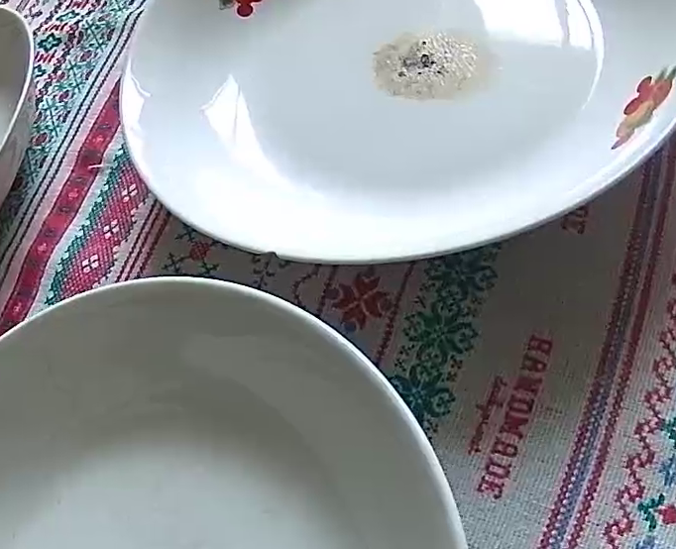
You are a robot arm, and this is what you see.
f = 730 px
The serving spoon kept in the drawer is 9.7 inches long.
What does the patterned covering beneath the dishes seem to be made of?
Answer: It seems to be made of woven fabric.
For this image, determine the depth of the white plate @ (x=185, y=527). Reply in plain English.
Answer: Roughly 0.158 m.
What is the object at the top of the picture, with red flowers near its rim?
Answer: A white plate
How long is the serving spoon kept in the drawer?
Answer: 9.7 inches
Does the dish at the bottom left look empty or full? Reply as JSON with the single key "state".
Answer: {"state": "empty"}
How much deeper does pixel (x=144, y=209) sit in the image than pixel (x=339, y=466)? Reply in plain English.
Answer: 0.101 m behind.
